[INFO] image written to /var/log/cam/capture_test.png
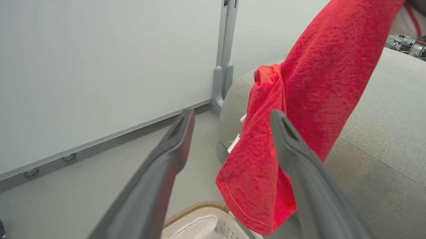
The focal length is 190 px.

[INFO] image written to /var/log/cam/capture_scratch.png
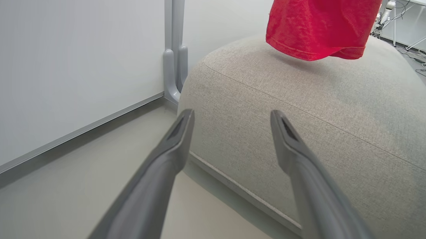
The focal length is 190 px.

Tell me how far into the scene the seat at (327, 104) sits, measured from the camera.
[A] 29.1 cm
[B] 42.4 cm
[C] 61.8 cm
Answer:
[A] 29.1 cm
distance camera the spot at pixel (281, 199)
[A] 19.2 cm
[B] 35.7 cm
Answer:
[B] 35.7 cm
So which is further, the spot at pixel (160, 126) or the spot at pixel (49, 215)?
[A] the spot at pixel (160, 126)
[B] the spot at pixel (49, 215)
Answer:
[A] the spot at pixel (160, 126)
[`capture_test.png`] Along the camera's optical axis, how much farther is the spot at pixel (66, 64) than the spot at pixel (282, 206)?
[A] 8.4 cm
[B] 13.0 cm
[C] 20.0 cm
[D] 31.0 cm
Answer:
[C] 20.0 cm
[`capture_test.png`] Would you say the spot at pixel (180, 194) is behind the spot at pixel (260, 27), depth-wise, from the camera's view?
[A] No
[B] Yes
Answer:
[A] No
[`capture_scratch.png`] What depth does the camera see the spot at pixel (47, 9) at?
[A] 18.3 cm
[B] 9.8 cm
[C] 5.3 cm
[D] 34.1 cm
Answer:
[D] 34.1 cm
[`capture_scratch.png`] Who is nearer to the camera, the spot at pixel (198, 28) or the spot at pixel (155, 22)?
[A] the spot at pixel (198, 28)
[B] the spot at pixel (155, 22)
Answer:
[B] the spot at pixel (155, 22)
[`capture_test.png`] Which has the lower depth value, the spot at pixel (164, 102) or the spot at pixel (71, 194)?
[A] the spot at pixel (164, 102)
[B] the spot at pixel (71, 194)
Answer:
[B] the spot at pixel (71, 194)
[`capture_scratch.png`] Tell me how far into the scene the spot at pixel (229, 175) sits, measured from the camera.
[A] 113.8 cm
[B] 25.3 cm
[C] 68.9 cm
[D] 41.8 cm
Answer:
[D] 41.8 cm
